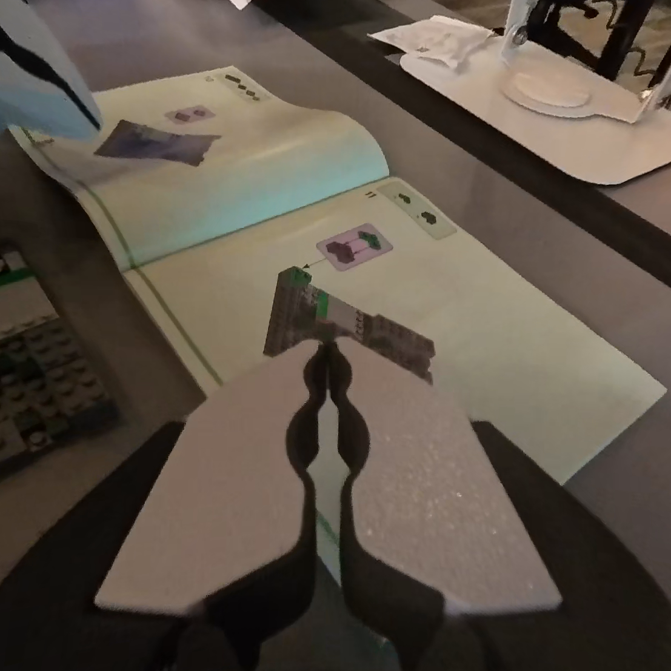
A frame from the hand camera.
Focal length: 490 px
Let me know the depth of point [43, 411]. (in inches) 7.3
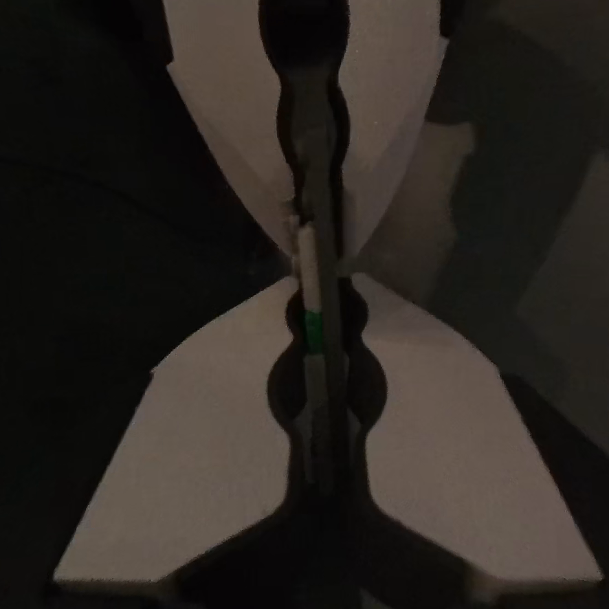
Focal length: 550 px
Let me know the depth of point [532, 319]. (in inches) 7.3
